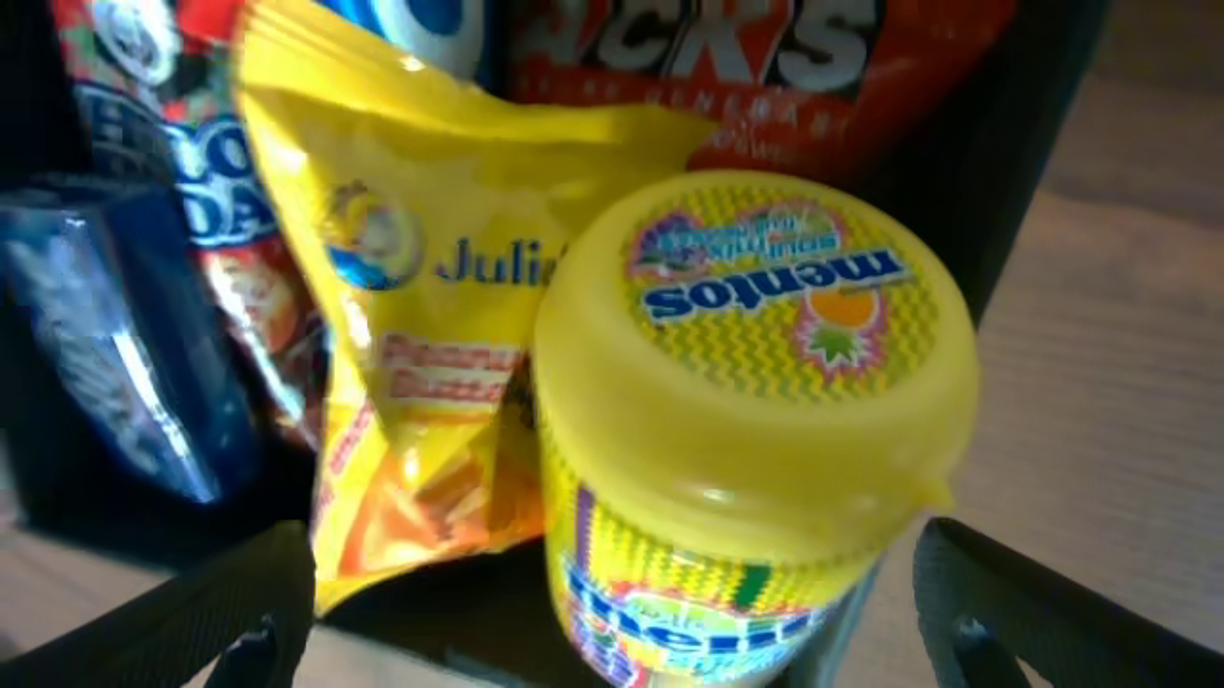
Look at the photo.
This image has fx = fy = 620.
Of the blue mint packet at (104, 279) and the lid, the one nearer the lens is the lid.
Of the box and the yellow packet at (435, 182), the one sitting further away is the box.
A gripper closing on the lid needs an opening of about 51mm.
